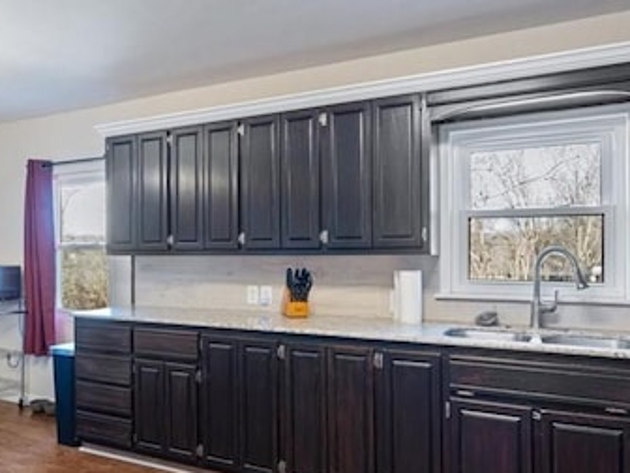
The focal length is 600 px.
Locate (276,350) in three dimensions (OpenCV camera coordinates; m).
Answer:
(-0.22, 0.63, 3.29)

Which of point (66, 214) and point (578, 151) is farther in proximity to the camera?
point (66, 214)

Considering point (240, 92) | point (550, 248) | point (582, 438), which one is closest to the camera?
point (582, 438)

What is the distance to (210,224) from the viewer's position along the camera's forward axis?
3.88 metres

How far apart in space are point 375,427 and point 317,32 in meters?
2.14

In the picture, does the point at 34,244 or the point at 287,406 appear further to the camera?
the point at 34,244

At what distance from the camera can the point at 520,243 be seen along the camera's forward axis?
11.7 ft

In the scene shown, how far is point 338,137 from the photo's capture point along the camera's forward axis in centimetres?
355

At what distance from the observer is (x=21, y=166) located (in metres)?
5.14

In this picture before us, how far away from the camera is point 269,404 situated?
3.30 meters

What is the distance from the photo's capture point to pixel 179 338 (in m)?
3.53

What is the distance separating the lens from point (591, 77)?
10.1ft

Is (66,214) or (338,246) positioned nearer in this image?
(338,246)

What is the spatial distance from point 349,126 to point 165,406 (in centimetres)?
198

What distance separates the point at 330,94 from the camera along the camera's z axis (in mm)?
3557

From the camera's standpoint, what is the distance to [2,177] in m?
5.23

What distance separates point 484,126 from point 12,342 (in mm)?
4208

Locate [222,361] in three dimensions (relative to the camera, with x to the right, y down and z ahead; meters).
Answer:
(-0.54, 0.72, 3.42)

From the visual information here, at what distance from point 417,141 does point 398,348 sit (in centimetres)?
111

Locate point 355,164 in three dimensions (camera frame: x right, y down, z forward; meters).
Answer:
(0.21, -0.40, 3.51)

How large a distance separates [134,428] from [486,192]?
8.34 feet

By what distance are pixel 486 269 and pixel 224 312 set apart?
5.43 feet

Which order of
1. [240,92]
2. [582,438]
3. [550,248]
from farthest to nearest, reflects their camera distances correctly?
[240,92] → [550,248] → [582,438]
